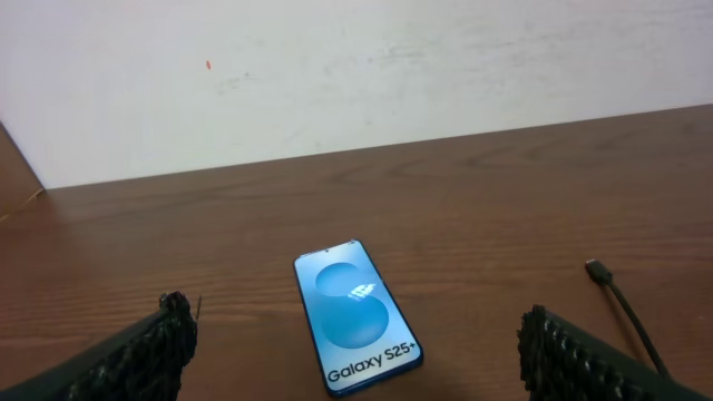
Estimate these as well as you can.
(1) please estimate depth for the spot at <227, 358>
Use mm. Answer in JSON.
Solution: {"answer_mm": 288}
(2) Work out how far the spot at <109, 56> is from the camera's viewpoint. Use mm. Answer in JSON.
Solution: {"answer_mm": 524}
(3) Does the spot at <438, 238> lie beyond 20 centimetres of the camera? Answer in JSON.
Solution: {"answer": true}
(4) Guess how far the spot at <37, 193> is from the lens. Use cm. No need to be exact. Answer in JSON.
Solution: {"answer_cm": 61}
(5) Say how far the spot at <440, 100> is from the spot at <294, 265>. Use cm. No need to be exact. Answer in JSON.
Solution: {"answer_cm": 37}
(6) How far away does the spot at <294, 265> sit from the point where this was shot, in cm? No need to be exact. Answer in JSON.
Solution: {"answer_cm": 36}
